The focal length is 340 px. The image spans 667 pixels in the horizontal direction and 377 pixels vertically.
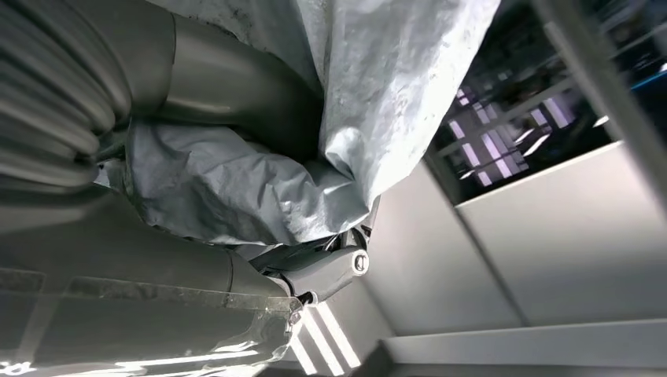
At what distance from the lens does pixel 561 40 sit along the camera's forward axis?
190.8 cm

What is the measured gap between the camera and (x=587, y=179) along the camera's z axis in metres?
1.992

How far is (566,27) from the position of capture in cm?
190.6
